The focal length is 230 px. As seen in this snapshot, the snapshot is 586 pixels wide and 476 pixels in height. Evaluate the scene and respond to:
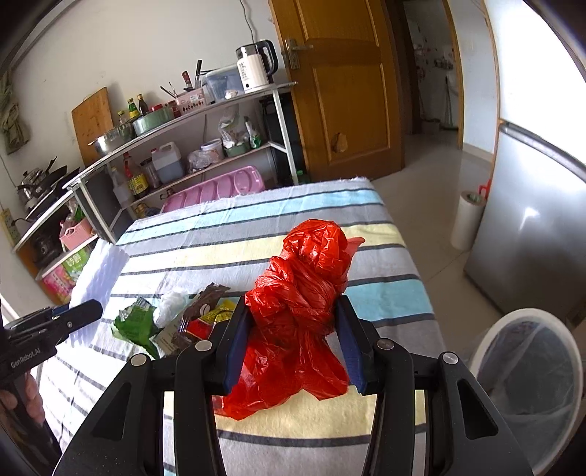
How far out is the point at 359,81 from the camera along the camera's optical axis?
1012mm

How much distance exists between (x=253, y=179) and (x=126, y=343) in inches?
35.84

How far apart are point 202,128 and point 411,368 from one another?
145.2 centimetres

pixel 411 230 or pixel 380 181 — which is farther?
pixel 380 181

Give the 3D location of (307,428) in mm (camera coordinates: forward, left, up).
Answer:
(128, -12, -137)

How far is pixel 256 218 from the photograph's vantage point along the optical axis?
36.8 centimetres

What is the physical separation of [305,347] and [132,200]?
1376mm

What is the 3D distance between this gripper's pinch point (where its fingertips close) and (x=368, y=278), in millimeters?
128

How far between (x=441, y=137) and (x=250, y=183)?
2562 mm

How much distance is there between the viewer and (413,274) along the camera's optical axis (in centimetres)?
22.0

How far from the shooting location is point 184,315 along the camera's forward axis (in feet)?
0.637

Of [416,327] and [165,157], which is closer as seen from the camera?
[416,327]

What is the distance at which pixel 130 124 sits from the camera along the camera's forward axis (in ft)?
2.583

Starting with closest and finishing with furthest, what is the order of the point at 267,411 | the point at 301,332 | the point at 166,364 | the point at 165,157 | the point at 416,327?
the point at 166,364 → the point at 301,332 → the point at 267,411 → the point at 416,327 → the point at 165,157

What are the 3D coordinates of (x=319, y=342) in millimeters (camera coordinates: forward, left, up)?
(101, -13, -46)

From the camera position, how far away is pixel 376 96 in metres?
1.102

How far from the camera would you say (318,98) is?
3.311ft

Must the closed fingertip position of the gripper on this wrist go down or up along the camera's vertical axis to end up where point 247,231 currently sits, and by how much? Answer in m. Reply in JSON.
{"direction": "up", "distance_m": 0.059}

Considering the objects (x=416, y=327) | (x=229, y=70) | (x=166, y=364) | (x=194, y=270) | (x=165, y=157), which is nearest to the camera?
(x=166, y=364)

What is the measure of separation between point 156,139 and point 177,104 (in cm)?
31.6

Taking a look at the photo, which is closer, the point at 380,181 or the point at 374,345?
the point at 374,345

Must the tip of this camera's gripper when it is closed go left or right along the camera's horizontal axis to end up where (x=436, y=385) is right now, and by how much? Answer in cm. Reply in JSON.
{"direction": "right", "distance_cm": 5.0}

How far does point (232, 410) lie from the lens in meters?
0.092

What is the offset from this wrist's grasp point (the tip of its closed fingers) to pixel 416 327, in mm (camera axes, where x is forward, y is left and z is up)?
(44, -112, -37)

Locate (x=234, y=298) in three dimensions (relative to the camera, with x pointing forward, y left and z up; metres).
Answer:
(0.245, 0.065, -0.059)

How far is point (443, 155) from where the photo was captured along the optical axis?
167.8 cm

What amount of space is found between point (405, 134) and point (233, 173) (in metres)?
2.287
